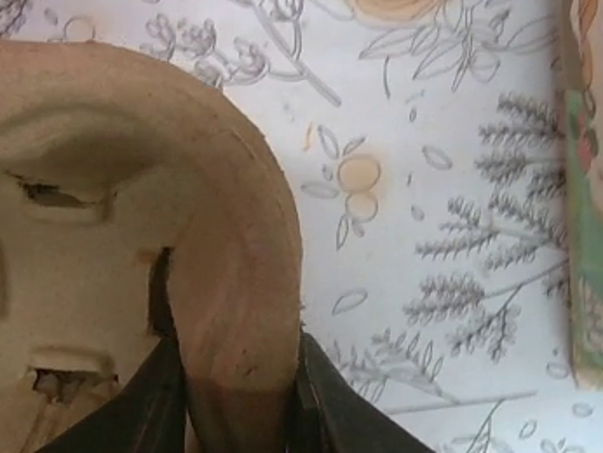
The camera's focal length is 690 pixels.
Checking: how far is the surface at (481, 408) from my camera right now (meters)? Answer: 0.217
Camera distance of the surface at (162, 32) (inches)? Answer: 8.1
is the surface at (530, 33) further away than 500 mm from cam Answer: Nope
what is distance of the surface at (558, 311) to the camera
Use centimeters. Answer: 21.8
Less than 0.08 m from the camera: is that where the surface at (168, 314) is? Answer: Nope
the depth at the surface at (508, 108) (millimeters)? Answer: 215
